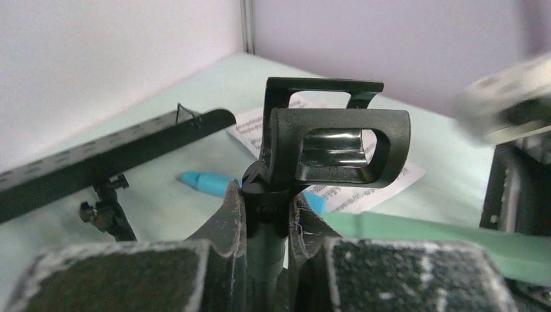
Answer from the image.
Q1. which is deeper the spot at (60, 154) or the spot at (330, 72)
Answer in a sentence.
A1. The spot at (330, 72) is deeper.

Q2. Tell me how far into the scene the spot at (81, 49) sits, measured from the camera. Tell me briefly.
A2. Roughly 51.1 centimetres from the viewpoint.

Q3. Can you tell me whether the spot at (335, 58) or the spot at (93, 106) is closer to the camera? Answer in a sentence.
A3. The spot at (93, 106) is nearer.

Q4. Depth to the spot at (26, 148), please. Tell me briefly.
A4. Roughly 50.2 centimetres.

